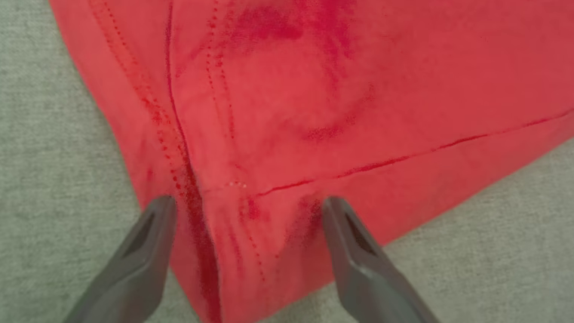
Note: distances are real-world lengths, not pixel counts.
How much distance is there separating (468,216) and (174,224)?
0.355 ft

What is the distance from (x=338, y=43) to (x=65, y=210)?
0.11m

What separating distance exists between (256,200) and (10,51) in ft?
0.28

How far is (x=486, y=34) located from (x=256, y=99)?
4.42 inches

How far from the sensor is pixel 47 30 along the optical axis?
0.347ft

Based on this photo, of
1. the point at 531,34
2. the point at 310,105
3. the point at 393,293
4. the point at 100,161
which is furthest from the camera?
the point at 531,34

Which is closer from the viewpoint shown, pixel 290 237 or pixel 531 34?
pixel 290 237

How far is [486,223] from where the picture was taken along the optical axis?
14.6 centimetres

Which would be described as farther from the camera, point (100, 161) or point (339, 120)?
point (339, 120)

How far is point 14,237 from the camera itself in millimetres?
83

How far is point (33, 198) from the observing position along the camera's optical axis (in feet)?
0.29

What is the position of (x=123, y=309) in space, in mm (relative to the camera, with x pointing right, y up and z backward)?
(-32, -29, -66)

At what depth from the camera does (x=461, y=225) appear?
0.460ft

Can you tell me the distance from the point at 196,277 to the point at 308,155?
53 mm

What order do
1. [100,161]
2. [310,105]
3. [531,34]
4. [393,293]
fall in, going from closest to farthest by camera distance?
[393,293] → [100,161] → [310,105] → [531,34]

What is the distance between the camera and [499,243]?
145mm

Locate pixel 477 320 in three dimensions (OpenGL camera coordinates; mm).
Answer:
(66, -55, -131)

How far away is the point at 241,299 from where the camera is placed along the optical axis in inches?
3.88

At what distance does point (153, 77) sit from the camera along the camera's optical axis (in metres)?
0.11

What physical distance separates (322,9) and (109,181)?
0.10 meters

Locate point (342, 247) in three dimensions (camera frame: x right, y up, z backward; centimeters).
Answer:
(1.3, -2.1, -9.0)

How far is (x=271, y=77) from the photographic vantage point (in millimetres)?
126
